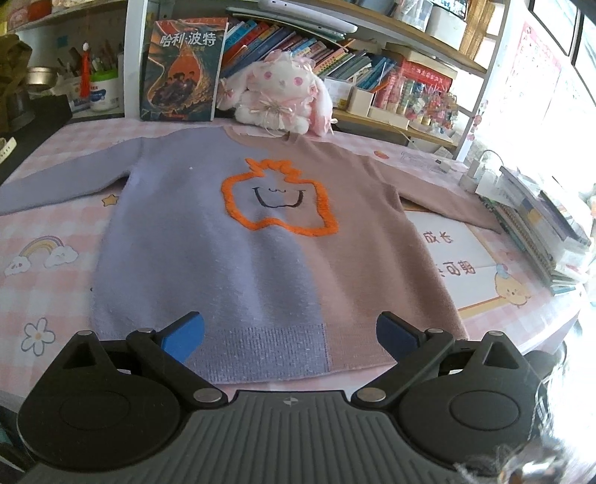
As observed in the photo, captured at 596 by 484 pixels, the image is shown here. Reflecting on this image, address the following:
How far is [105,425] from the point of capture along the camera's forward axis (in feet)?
0.128

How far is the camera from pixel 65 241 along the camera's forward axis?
235 millimetres

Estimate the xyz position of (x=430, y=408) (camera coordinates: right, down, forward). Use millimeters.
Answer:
(31, 35, 47)

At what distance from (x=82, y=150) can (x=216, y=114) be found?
0.986ft

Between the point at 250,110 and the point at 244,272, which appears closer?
the point at 244,272

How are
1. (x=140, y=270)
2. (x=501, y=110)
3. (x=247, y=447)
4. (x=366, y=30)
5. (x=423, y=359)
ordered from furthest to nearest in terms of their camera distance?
(x=501, y=110)
(x=366, y=30)
(x=140, y=270)
(x=423, y=359)
(x=247, y=447)

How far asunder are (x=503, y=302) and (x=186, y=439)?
0.419m

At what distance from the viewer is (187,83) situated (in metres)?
0.465

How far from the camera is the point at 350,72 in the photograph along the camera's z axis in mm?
615

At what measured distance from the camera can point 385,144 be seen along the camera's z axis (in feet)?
2.146

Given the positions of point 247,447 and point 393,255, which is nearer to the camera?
point 247,447

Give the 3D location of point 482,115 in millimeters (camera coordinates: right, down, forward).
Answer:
(604, -412, 635)

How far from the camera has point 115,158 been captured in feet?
1.165

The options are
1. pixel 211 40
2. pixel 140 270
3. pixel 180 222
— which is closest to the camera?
pixel 140 270

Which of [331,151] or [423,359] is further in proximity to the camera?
[331,151]

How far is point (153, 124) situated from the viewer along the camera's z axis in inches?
19.24

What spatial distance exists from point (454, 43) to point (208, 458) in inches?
33.83

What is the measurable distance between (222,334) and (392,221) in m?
0.268

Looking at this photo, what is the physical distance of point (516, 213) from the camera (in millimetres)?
451

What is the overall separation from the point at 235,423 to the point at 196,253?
21.3 cm

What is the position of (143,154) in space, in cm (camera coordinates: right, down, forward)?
(-21.7, -14.0, 36.1)

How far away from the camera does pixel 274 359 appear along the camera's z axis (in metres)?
0.191

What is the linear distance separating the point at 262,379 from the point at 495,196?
59.4cm
